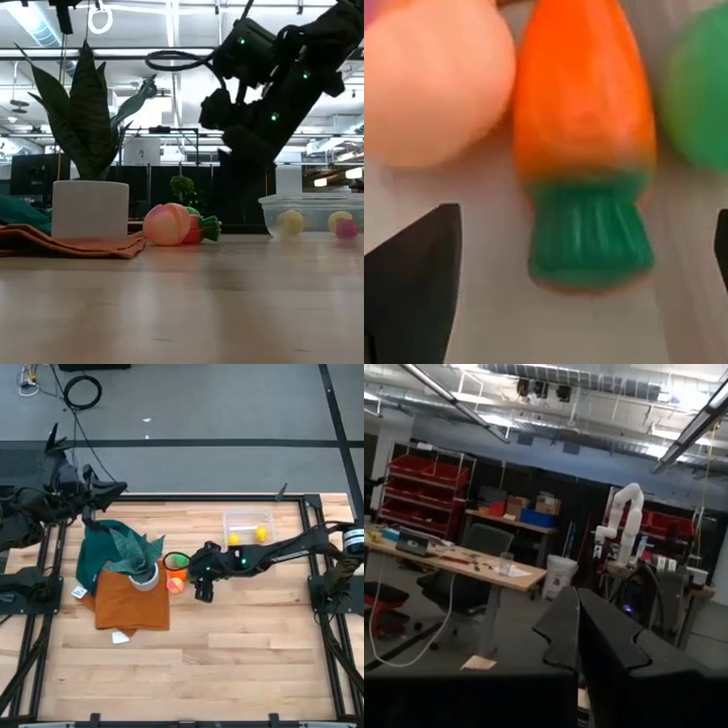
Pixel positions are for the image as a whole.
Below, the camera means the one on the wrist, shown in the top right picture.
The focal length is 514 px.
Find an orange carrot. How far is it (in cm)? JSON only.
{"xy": [584, 91], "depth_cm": 12.6}
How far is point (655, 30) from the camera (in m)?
0.174
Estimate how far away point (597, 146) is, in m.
0.122
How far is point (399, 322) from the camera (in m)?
0.068
